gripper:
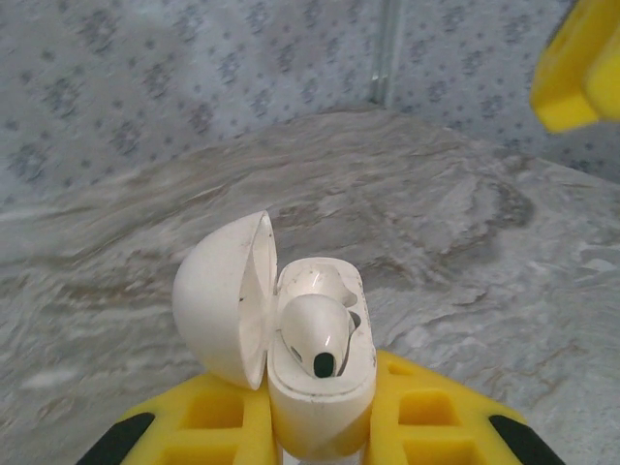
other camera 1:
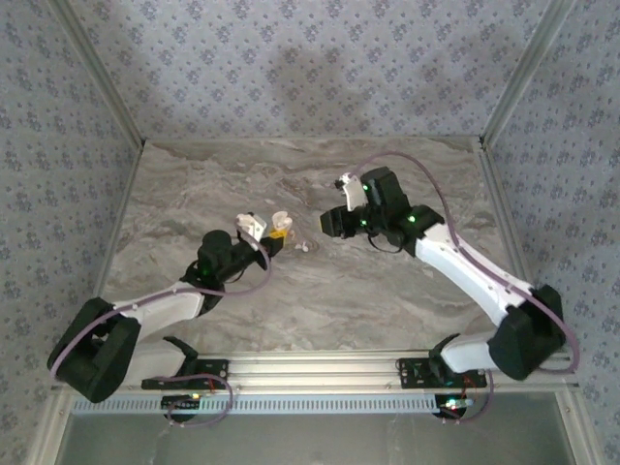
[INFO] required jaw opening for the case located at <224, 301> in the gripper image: 44 mm
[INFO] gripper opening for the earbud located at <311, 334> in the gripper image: 13 mm
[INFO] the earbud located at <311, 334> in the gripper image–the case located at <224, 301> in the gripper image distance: 17 mm
